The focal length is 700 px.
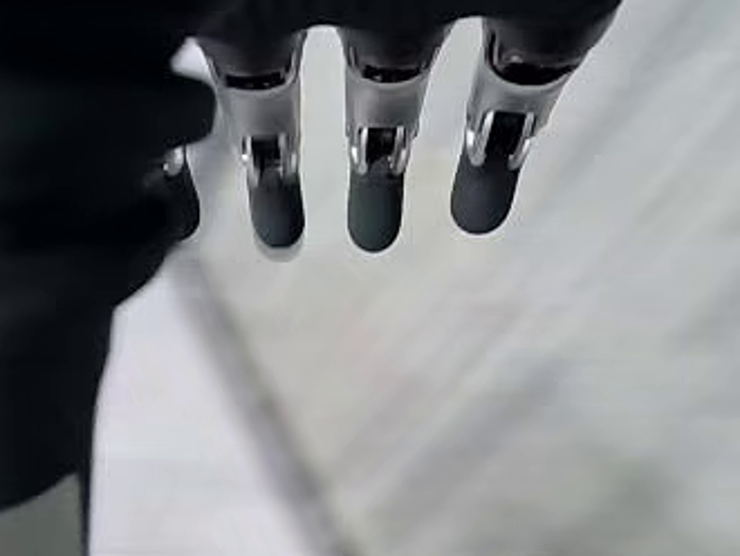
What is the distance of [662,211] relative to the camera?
2.486ft

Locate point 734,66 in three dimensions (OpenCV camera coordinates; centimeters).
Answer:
(33.8, -19.1, 74.2)

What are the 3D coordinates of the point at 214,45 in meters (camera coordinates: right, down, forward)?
(-0.023, -0.033, 0.108)

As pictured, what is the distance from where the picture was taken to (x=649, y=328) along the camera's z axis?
737 mm

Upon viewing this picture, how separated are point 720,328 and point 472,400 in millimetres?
285

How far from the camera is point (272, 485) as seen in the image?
104.2cm

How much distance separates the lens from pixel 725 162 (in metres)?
0.72

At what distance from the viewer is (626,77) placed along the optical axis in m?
0.82

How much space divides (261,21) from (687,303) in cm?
70.1

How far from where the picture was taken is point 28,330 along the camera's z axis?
0.202ft

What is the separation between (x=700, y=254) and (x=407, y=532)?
47.3cm

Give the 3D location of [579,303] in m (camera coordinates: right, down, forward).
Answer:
(0.226, 0.032, 0.797)

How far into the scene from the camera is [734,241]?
701 mm

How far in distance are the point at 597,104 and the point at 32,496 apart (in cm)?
83.7

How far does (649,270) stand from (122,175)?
750 millimetres

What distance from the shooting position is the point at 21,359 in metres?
0.06

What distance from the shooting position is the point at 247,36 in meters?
0.10

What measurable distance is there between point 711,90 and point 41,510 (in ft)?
2.59
